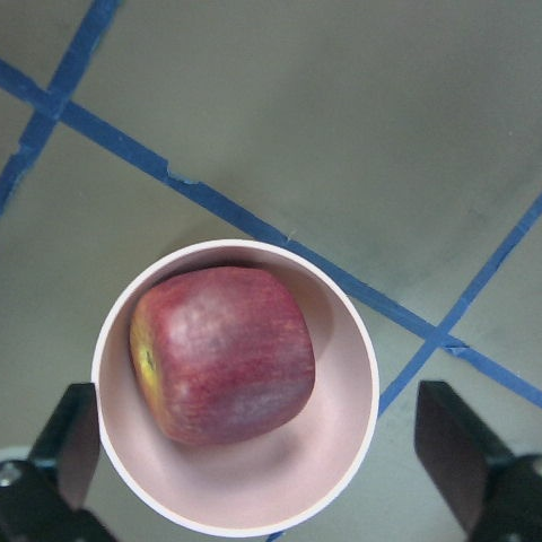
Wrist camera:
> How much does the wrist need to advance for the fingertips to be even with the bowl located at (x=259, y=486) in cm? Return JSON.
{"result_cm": 6.3}
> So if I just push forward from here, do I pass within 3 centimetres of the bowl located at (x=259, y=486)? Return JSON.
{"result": false}
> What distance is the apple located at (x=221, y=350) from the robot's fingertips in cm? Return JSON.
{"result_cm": 4.6}
